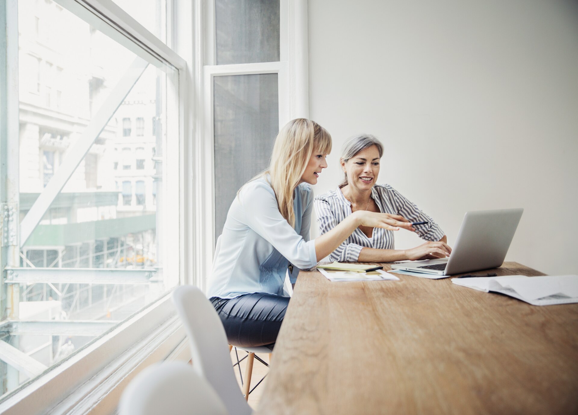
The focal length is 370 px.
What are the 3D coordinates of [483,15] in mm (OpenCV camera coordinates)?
(1328, -1313, 2498)

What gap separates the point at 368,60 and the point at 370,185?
1.06 m

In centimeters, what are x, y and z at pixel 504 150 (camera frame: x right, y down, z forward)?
(149, -40, 252)

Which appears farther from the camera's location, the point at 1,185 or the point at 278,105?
the point at 278,105

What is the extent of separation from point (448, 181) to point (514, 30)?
1.11 metres

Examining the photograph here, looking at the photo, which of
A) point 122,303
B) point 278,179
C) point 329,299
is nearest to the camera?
point 329,299

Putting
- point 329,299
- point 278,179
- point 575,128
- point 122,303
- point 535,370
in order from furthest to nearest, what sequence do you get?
point 575,128 > point 122,303 > point 278,179 > point 329,299 > point 535,370

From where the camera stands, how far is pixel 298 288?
1.20m

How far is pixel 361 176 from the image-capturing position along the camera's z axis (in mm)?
2066

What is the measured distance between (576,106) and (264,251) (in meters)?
2.42

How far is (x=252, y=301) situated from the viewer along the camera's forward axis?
55.8 inches

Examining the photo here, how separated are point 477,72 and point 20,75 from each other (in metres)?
2.60

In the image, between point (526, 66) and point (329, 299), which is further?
point (526, 66)

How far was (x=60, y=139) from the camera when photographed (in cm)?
155

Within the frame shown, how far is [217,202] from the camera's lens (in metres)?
2.78

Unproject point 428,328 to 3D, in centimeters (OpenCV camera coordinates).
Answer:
(31, 27, 83)

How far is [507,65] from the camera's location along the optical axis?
250 cm

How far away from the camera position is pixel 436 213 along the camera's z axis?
2.57 meters

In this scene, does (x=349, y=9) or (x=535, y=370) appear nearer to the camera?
(x=535, y=370)

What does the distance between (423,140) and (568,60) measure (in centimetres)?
110

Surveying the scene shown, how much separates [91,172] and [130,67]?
70 centimetres

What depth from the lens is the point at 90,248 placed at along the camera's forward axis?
1.75 meters

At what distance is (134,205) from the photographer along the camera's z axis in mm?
2146
